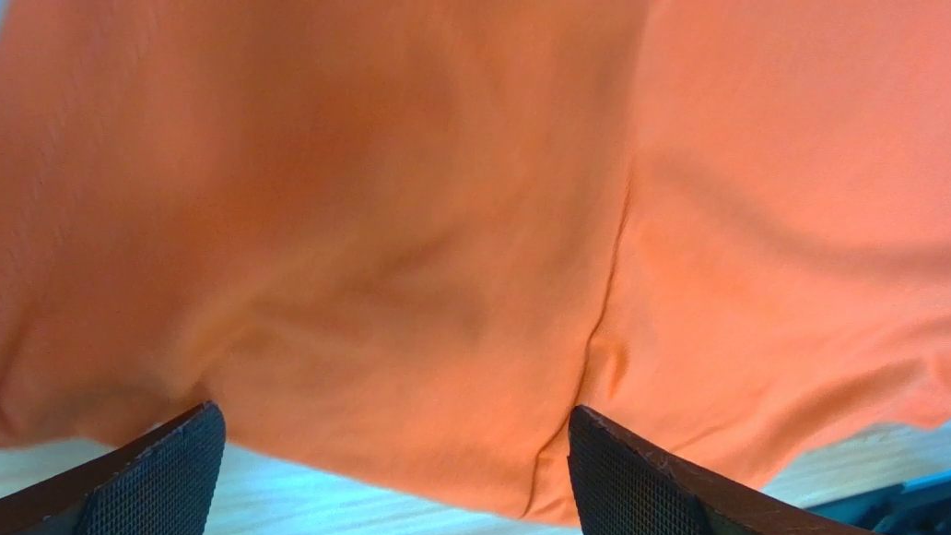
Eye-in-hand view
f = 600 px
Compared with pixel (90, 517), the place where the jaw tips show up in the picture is higher.
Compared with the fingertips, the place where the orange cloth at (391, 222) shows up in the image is higher.
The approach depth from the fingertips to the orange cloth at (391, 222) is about 3 cm.
